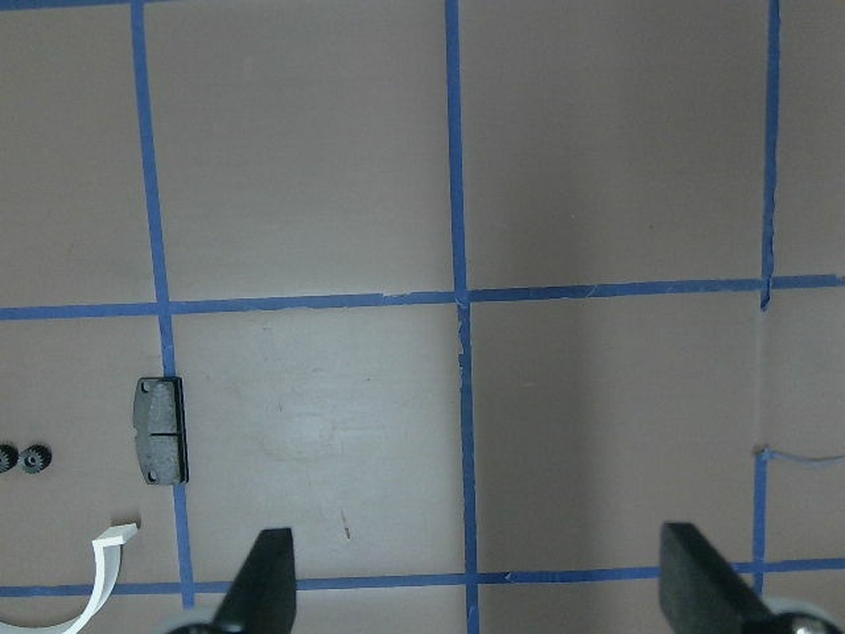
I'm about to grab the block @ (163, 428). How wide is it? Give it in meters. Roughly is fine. 0.04
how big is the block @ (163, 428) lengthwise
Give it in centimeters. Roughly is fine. 9
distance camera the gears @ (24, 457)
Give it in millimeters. 506
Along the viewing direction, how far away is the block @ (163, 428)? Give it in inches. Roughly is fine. 20
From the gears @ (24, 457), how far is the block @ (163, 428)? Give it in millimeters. 119
